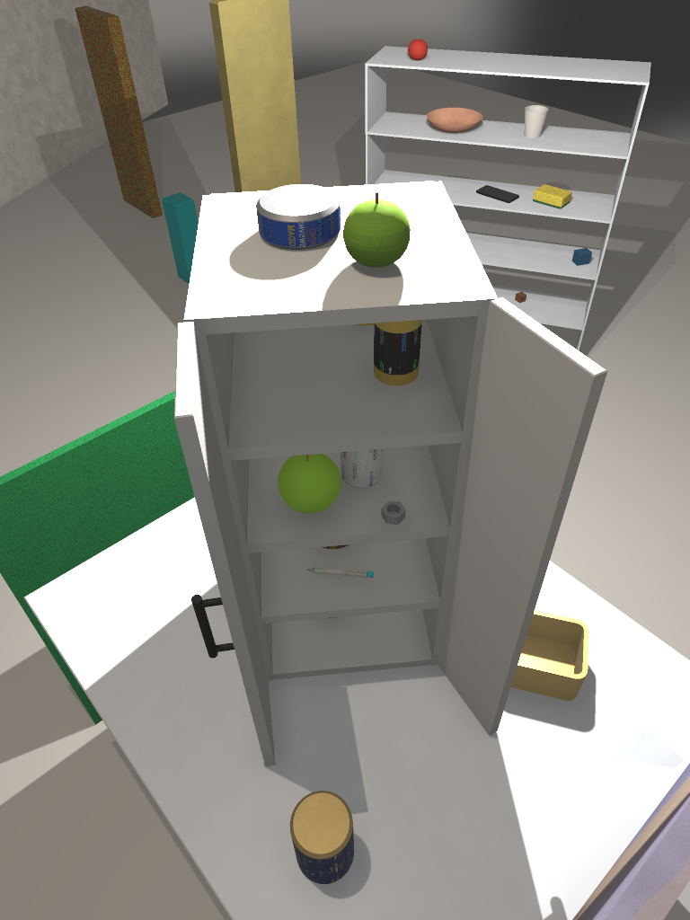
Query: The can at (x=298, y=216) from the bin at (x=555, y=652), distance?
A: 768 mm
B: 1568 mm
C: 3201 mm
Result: A
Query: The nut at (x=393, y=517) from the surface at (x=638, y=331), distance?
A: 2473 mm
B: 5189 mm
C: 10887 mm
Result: A
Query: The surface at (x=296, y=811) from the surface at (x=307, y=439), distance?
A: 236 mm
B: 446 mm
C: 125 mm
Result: B
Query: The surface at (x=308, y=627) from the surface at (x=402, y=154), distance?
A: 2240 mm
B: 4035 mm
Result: B
